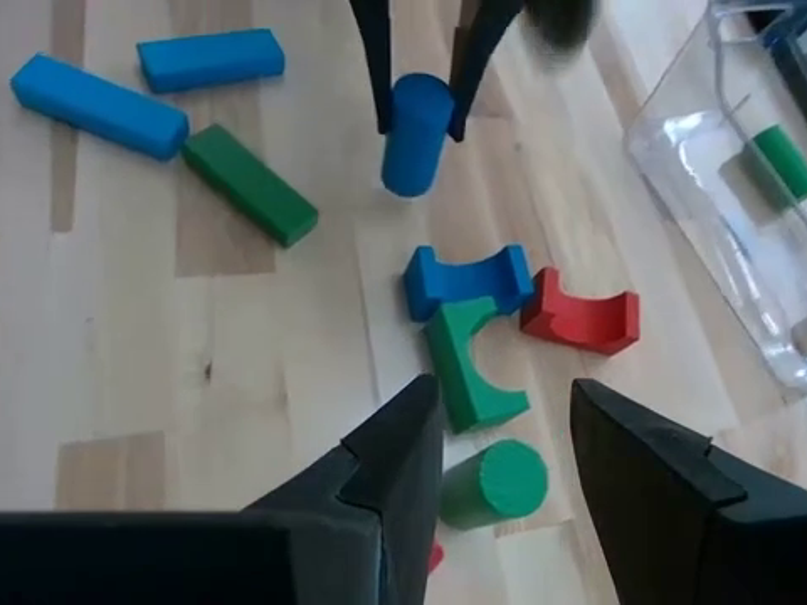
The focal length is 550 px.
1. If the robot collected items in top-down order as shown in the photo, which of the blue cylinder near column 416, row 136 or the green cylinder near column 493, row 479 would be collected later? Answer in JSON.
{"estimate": "the green cylinder"}
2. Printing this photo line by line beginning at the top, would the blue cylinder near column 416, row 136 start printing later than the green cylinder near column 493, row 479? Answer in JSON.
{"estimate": "no"}
